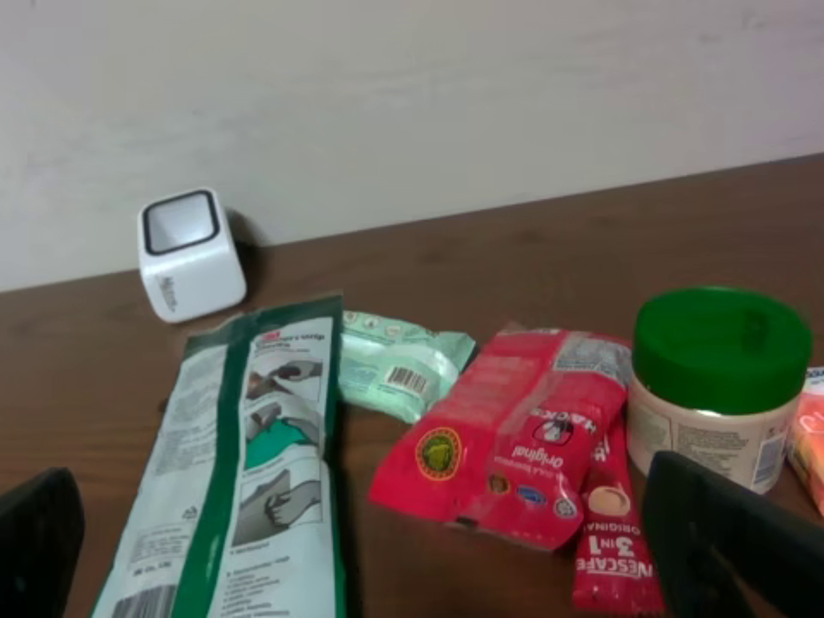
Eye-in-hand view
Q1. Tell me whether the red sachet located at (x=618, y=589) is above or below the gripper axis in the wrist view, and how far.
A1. 0.127 m down relative to the gripper axis.

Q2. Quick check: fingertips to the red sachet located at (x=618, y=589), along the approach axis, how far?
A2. About 0.086 m.

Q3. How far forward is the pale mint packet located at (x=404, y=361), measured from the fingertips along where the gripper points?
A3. Something like 0.246 m.

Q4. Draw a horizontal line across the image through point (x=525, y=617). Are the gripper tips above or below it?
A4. The gripper tips appear above point (x=525, y=617) in the image.

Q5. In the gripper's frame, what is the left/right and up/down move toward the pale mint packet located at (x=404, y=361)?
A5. It's 0.032 m to the right and 0.113 m down.

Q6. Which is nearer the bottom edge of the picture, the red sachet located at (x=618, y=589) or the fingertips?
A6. The red sachet located at (x=618, y=589) is closer to the bottom edge than the fingertips.

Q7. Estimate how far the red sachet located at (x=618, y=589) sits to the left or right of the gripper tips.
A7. Probably 0.108 m to the right.

